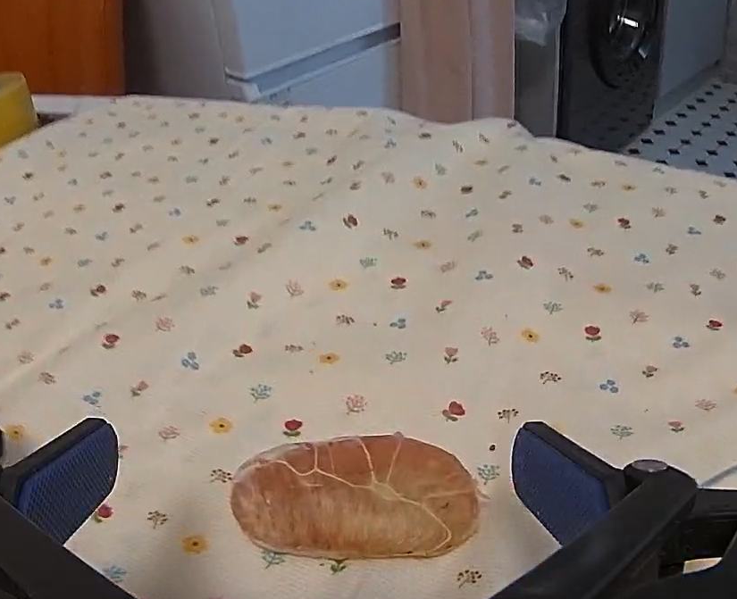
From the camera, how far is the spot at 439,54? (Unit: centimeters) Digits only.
110.0
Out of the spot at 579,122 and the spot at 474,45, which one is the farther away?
spot at 579,122
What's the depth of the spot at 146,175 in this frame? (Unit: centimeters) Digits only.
37.9
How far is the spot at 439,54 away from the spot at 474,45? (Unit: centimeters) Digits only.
6.9
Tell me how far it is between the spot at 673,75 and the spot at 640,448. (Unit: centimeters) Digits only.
211.9
